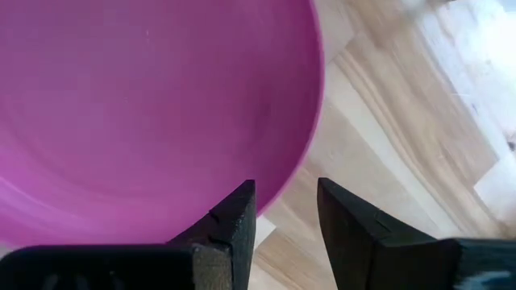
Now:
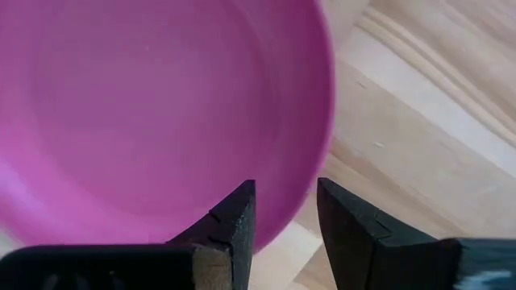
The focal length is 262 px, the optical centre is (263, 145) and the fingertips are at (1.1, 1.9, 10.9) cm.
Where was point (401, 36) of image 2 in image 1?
[361, 77]
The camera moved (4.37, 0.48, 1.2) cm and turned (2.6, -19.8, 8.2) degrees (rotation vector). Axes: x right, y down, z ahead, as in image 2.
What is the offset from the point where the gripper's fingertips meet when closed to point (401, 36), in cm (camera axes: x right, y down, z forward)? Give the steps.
Match in image 1: (361, 77)
Lens distortion: small
Corrected for the turn = (361, 77) rotated by (-2.6, 19.8, -8.2) degrees = (469, 53)
Shift in x = 469 - 401 = 68 px
Pixels from centre = 469 - 263 = 206 px
Depth = (focal length · move right - pixels from centre · move ahead) / shift = (262 · 4.37 - 206 · 1.2) / 68 = (1144.94 - 247.2) / 68 = 897.74 / 68 = 13.2 cm
Right of the camera = (x - centre x) · depth / focal length = (401 - 263) · 13.2 / 262 = 7.0 cm
Down from the camera = (y - centre y) · depth / focal length = (36 - 145) · 13.2 / 262 = -5.5 cm
Offset = (right, down, depth) - fingertips = (7.0, -5.5, 13.2) - (1.1, 1.9, 10.9) = (5.9, -7.4, 2.3) cm
Between the fingers? no
